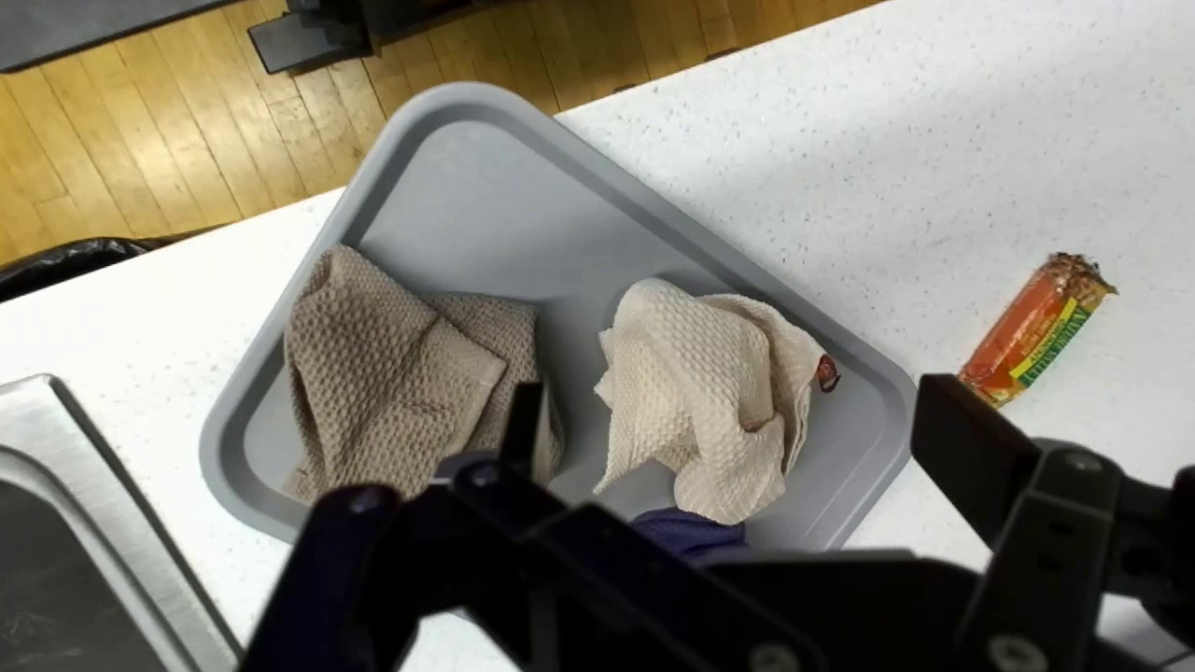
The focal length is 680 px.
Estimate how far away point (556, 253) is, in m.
0.418
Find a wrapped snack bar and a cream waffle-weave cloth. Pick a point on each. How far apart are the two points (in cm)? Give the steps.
Wrapped snack bar: at (1037, 327), depth ≈ 47.1 cm
Cream waffle-weave cloth: at (700, 391), depth ≈ 36.3 cm
Gap across the image ≈ 25.1 cm
Depth gap = 47.1 - 36.3 = 10.8 cm
Distance = √(gap across the image² + depth gap²) = √(25.1² + 10.8²) = 27.3 cm
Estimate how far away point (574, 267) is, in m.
0.423
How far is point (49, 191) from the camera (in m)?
1.137
